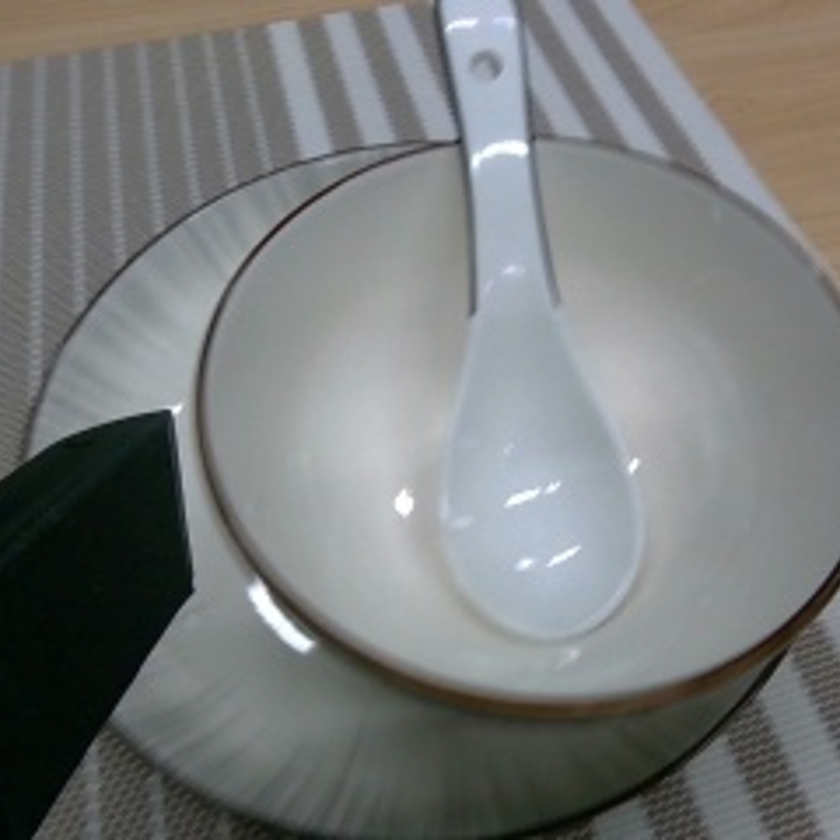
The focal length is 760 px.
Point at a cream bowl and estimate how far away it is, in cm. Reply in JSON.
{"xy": [712, 320], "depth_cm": 15.7}
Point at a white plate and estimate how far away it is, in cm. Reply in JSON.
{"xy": [330, 754], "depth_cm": 14.7}
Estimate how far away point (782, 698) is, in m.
0.170
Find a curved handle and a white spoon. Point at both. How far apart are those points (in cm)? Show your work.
Curved handle: pixel (495, 169), depth ≈ 15.2 cm
White spoon: pixel (540, 509), depth ≈ 15.8 cm
Offset in the image plane ≈ 6.9 cm
Depth offset = 15.8 - 15.2 = 0.6 cm
Straight-line distance = √(offset in the image plane² + depth offset²) = √(6.9² + 0.6²) = 6.9 cm
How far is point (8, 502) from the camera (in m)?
0.068
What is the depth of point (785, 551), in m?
0.129
